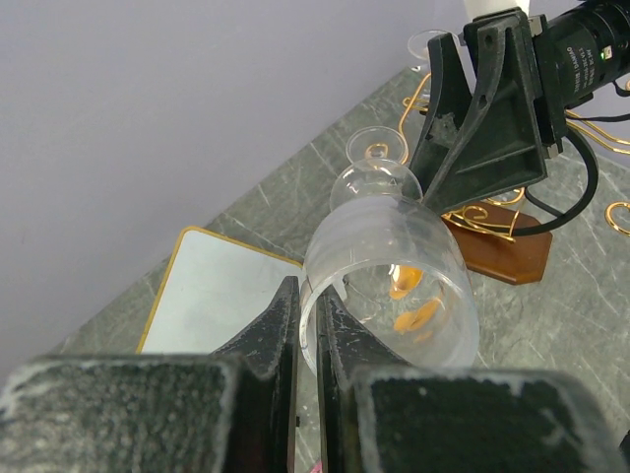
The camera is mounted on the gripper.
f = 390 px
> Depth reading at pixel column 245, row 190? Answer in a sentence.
The estimated depth of pixel column 245, row 190 from the camera is 78.4 centimeters.
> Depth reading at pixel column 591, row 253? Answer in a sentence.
The estimated depth of pixel column 591, row 253 from the camera is 62.7 centimeters.
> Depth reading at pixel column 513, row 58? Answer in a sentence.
The estimated depth of pixel column 513, row 58 from the camera is 21.5 centimeters.
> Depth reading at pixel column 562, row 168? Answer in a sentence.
The estimated depth of pixel column 562, row 168 from the camera is 72.0 centimeters.
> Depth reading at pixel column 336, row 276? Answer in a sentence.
The estimated depth of pixel column 336, row 276 from the camera is 13.0 centimeters.
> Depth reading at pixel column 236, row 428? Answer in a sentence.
The estimated depth of pixel column 236, row 428 from the camera is 3.7 centimeters.
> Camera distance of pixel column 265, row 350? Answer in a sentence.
Relative to the camera, pixel column 265, row 350 sits at a depth of 8.0 centimeters.
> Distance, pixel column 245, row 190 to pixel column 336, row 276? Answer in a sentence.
The distance of pixel column 245, row 190 from pixel column 336, row 276 is about 67.9 centimeters.
